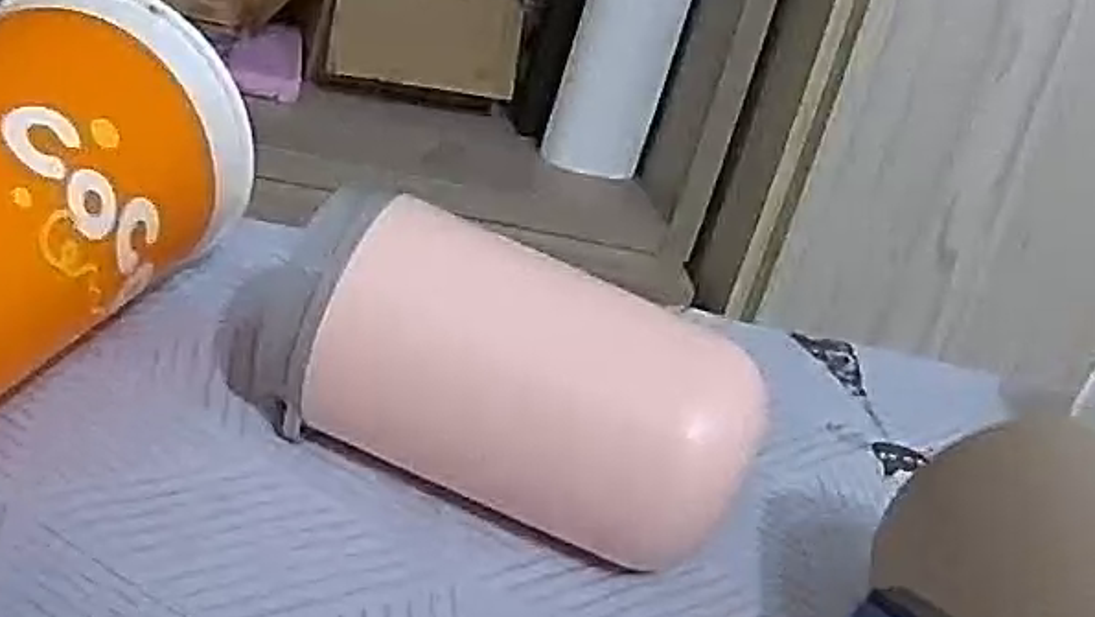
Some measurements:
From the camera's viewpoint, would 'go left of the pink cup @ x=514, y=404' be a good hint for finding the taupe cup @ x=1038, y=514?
No

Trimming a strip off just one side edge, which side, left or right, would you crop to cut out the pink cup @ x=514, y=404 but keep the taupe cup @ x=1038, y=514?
Left

